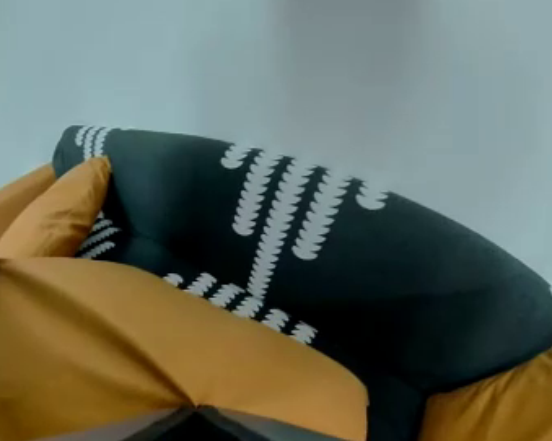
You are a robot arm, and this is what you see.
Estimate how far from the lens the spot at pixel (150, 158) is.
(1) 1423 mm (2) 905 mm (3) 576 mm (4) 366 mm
3
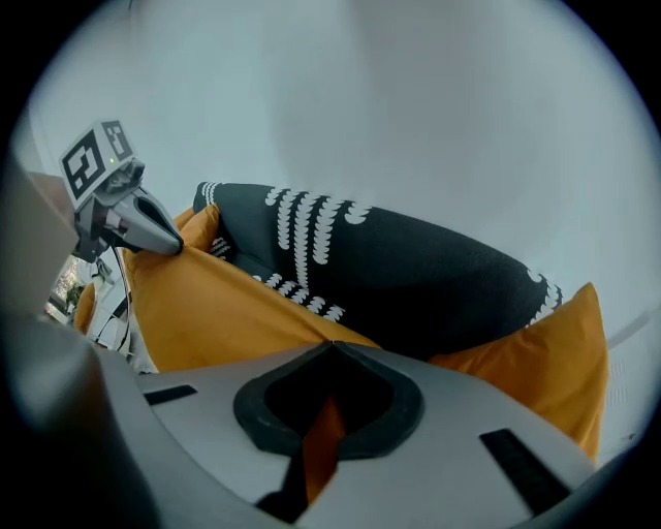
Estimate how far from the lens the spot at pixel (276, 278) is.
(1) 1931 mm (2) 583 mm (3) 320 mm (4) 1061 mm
2
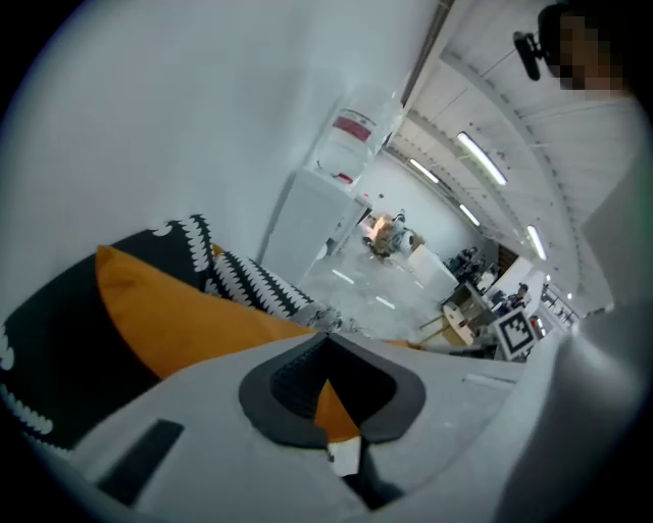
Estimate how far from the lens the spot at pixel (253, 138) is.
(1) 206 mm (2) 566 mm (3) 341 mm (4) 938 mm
3
